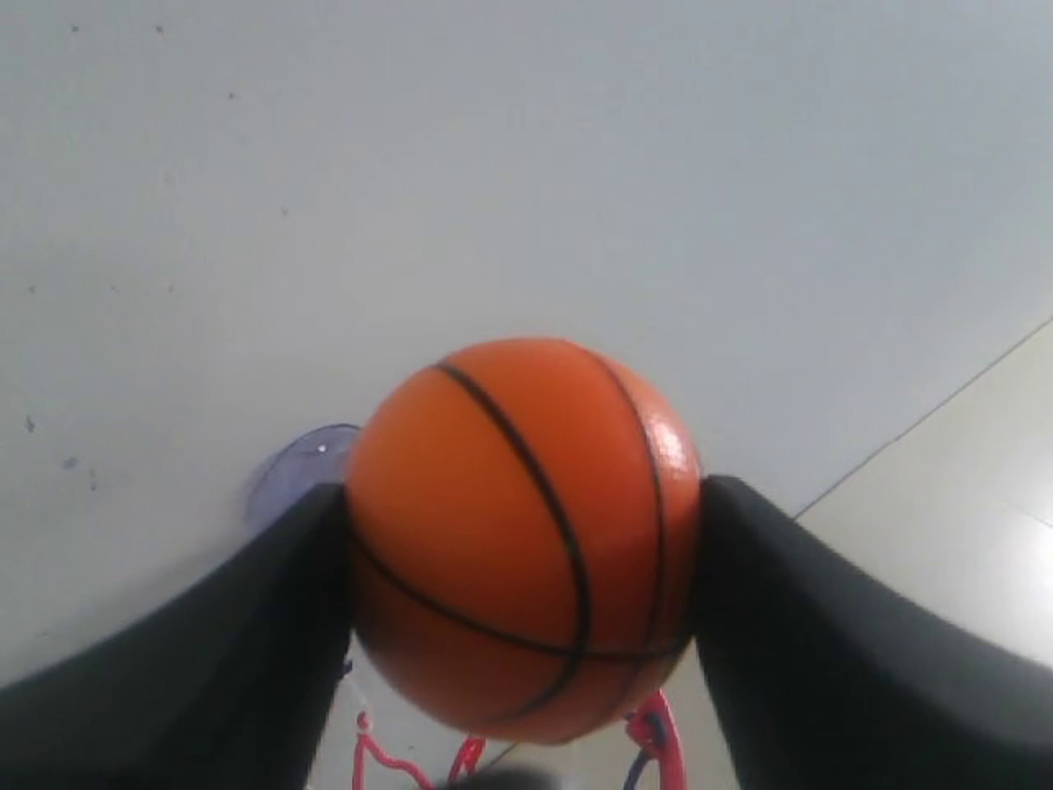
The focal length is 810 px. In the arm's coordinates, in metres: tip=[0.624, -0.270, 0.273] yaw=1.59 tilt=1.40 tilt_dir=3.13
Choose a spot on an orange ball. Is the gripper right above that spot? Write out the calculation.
Orange ball: at (522, 535)
Spot straight below the gripper: (534, 574)
Error right in the picture ≈ -0.004 m
Error up in the picture ≈ -0.009 m (as if seen from straight overhead; perspective puts the point's pixel above the landing spot)
Picture right, in the arm's axes = (cos(yaw), sin(yaw)) = (cos(1.59), sin(1.59)) = (-0.019, 1.000)
Picture up, in the arm's axes = (-sin(yaw), cos(yaw)) = (-1.000, -0.019)
Move = error right × picture right + error up × picture up = -0.004 × (-0.019, 1.000) + (-0.009) × (-1.000, -0.019) = (0.009, -0.004) m
Goal = tip + move = (0.624, -0.270) + (0.009, -0.004) = (0.633, -0.274) m
Length of the move = √(0.009² + (-0.004)²) = 0.010 m
Lined up (within 0.02 m)? 0.010 < 0.02, so yes
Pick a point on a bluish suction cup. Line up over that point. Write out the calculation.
Bluish suction cup: at (293, 479)
Spot straight below the gripper: (534, 574)
Error right in the picture ≈ -0.051 m
Error up in the picture ≈ 0.076 m
Picture right, in the arm's axes = (cos(yaw), sin(yaw)) = (cos(1.59), sin(1.59)) = (-0.019, 1.000)
Picture up, in the arm's axes = (-sin(yaw), cos(yaw)) = (-1.000, -0.019)
Move = error right × picture right + error up × picture up = -0.051 × (-0.019, 1.000) + 0.076 × (-1.000, -0.019) = (-0.075, -0.052) m
Goal = tip + move = (0.624, -0.270) + (-0.075, -0.052) = (0.549, -0.322) m
Length of the move = √((-0.075)² + (-0.052)²) = 0.091 m
Lined up before moving (within 0.02 m)? 0.091 ≥ 0.02, so no
